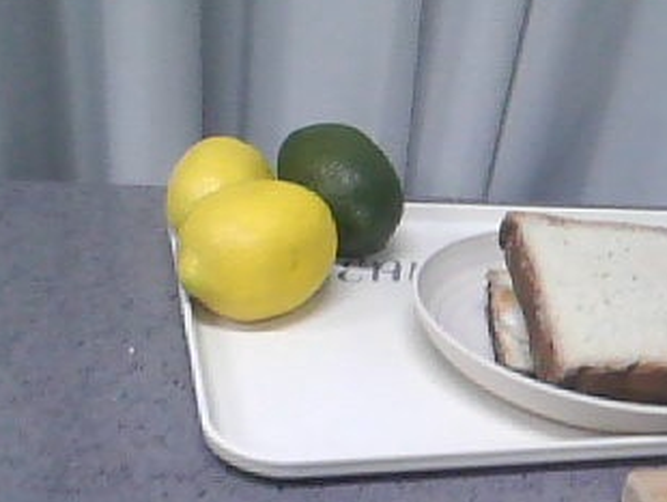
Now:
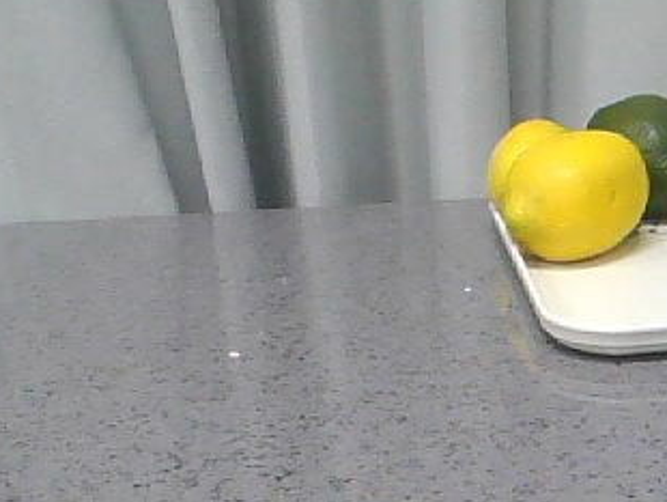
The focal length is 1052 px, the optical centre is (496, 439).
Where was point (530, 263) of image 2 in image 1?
[204, 322]
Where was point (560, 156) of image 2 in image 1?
[239, 219]
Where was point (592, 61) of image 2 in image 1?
[297, 55]
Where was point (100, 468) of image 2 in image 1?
out of view
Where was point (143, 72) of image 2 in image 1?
out of view
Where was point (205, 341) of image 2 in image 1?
out of view
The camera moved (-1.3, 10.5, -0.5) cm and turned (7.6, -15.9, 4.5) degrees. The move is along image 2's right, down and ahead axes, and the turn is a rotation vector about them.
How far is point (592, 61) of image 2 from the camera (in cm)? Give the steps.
Match in image 1: (297, 55)
Lens distortion: small
Corrected for the turn = (297, 55) rotated by (-7.6, 15.9, -4.5) degrees = (571, 217)
Parallax in y = 217 - 61 = 156 px
Pixels from centre = 217 - 439 = -222 px
Depth = (focal length × move down - pixels from centre × move ahead) / parallax = (1052 × 10.5 - (-222) × (-0.5)) / 156 = (11046 - 111) / 156 = 10935 / 156 = 70.1 cm
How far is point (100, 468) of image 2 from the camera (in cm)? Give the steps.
Match in image 1: out of view, so can't triangulate
Depth ≈ 35.1 cm
